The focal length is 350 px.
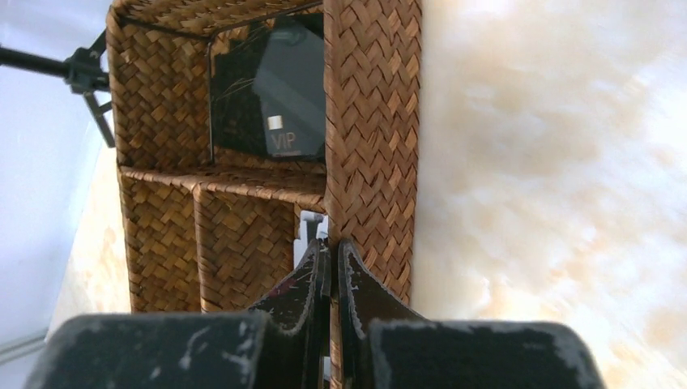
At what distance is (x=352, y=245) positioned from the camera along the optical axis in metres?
0.129

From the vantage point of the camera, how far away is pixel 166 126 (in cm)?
24.8

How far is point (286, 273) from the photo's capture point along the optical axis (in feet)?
0.802

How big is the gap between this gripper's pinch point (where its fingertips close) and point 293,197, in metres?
0.027

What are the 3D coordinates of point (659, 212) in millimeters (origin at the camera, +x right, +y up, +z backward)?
(127, -6, -140)

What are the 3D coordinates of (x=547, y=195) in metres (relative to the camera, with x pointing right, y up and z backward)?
(0.095, 0.001, -0.162)

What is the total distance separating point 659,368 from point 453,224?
103 millimetres

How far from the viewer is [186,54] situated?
0.254 metres

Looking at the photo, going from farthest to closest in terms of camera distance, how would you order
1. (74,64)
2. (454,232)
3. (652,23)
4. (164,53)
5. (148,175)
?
(74,64) → (164,53) → (148,175) → (454,232) → (652,23)

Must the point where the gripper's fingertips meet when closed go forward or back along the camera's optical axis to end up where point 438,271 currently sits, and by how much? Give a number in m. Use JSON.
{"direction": "forward", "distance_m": 0.049}

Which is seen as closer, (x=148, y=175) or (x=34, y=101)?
(x=148, y=175)

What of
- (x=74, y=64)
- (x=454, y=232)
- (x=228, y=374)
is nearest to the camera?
(x=228, y=374)

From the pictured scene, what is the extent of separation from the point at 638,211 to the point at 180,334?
17.7cm

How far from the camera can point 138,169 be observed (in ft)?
0.758

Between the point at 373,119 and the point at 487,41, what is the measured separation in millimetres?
71

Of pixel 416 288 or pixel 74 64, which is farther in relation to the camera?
pixel 74 64

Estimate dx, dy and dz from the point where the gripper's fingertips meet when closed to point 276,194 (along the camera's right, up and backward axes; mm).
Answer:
(-26, 22, -10)

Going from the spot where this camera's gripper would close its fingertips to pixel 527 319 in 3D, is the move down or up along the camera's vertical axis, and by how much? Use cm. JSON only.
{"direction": "down", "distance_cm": 4.1}

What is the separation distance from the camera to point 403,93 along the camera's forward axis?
6.86 inches

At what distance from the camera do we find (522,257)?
6.74 inches

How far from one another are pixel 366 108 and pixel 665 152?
0.120 meters

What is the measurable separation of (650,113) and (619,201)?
3.6 centimetres

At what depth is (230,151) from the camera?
0.863ft

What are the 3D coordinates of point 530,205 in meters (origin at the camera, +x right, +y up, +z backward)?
(0.089, -0.004, -0.166)

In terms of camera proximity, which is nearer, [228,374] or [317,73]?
[228,374]

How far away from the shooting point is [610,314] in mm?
153

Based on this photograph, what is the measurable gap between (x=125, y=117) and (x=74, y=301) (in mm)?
524
